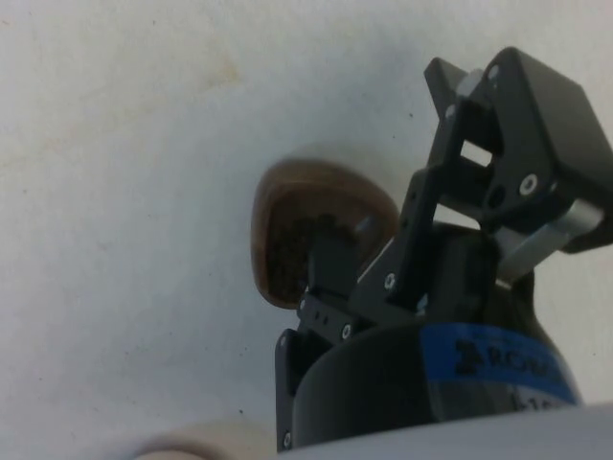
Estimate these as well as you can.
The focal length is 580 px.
Checking point 76,239 against point 132,46, the one with less depth is point 132,46.
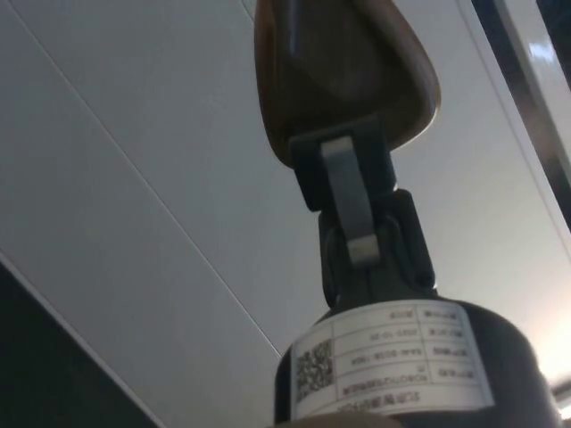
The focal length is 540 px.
Checking point 519,73 against point 517,276, the one with less depth is point 517,276.
